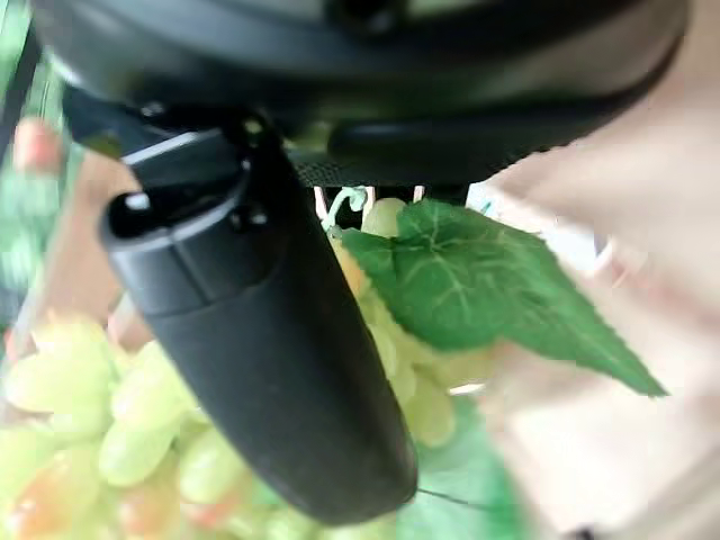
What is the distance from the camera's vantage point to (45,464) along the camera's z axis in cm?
7.0

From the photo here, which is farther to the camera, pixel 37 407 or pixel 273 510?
pixel 273 510

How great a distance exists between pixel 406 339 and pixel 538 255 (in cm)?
5.0

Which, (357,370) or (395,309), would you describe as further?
(395,309)

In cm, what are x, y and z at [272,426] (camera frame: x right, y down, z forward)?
(-1.6, 2.8, 6.6)

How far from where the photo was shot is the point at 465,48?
41mm

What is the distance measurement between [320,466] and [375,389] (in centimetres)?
2.1

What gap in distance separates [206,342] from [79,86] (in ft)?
0.136

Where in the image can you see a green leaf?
(484, 282)

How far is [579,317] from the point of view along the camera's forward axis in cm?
10.5

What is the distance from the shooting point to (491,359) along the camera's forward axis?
11.8 centimetres

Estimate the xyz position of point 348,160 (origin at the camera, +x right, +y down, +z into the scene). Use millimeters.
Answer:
(-1, -23, 63)

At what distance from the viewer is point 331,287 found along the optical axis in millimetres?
63

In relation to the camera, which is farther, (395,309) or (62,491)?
(395,309)

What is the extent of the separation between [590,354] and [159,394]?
12.6 centimetres

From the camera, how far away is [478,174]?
7.0 centimetres

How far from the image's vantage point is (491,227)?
116 millimetres

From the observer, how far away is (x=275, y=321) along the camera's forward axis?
5.5 centimetres
